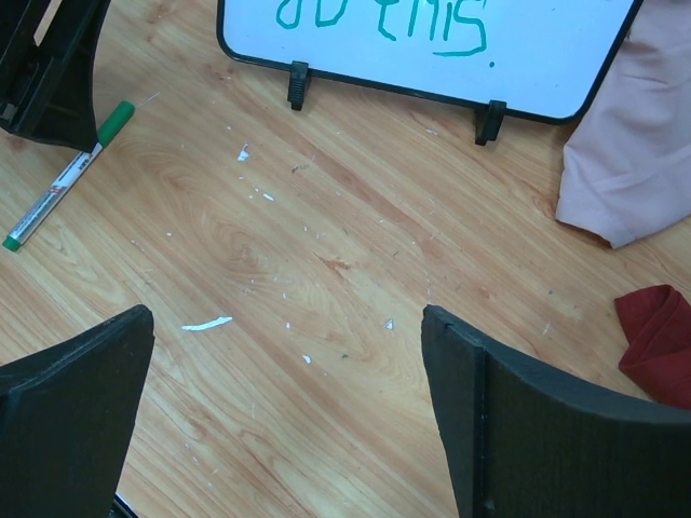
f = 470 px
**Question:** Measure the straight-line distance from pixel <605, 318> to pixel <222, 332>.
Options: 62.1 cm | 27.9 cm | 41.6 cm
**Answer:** 27.9 cm

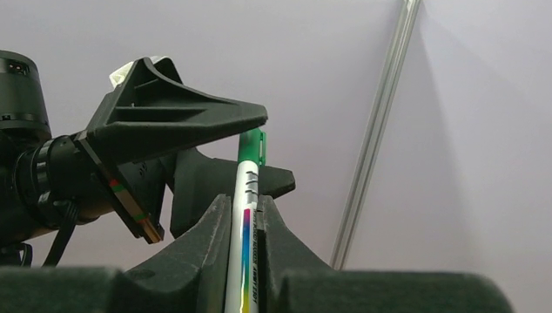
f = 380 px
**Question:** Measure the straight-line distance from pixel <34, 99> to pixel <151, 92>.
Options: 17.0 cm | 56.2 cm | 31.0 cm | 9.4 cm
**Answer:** 9.4 cm

